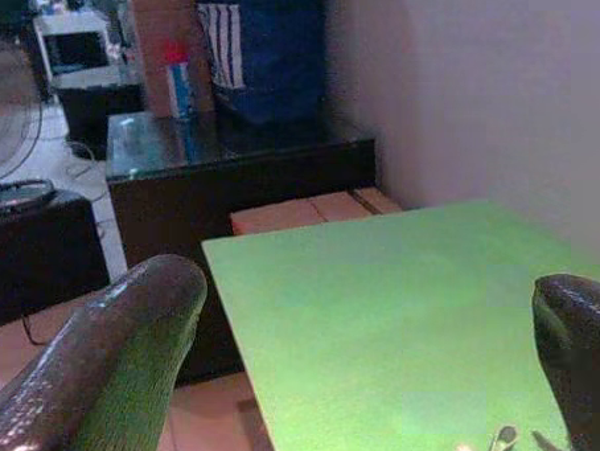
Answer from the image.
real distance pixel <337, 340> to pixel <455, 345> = 11.3 centimeters
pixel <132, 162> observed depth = 103.4 centimeters
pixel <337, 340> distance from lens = 51.9 centimeters
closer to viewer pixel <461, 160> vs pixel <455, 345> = pixel <455, 345>
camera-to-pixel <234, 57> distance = 118.5 centimeters
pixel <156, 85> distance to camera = 128.5 centimeters
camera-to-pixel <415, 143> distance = 96.4 centimeters
